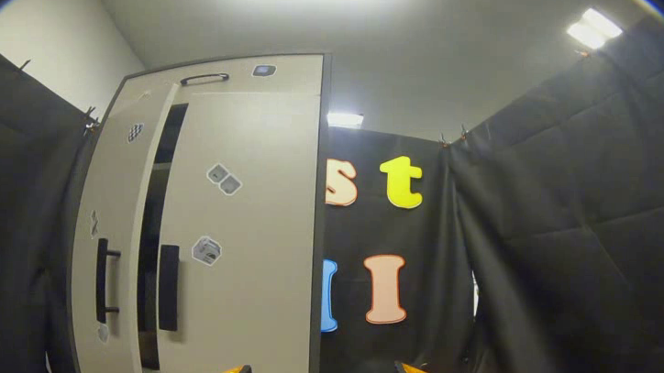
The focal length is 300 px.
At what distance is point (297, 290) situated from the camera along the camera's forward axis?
409 mm

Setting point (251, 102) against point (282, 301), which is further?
point (251, 102)

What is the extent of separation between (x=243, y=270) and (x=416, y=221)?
1000 millimetres

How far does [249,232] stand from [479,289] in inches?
37.96

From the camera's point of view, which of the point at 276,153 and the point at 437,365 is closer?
the point at 276,153

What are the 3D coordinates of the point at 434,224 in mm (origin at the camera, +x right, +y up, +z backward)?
(466, -179, -1269)

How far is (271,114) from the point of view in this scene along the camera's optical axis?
0.51 meters

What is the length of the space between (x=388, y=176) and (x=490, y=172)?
1.516 ft

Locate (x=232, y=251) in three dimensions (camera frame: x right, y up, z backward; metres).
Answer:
(-0.148, -0.105, -0.405)

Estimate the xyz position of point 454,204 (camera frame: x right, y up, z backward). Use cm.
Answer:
(56.6, -7.6, -127.7)

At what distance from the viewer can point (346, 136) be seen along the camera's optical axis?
1419 mm

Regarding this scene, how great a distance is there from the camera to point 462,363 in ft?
2.92

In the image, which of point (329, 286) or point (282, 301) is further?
point (329, 286)

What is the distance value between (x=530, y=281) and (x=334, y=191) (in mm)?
861

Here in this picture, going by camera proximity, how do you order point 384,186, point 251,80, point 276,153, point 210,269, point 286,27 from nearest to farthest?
1. point 210,269
2. point 276,153
3. point 251,80
4. point 384,186
5. point 286,27

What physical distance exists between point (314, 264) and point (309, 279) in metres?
0.03

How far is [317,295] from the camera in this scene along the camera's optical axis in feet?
1.36

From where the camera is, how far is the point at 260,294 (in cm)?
39.3

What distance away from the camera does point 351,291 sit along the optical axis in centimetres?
107.8

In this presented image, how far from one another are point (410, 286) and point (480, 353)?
1.457ft

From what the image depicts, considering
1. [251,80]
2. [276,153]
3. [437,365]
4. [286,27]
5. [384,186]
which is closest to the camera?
[276,153]

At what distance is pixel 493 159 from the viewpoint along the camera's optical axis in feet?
3.50

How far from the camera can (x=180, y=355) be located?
32.9 cm
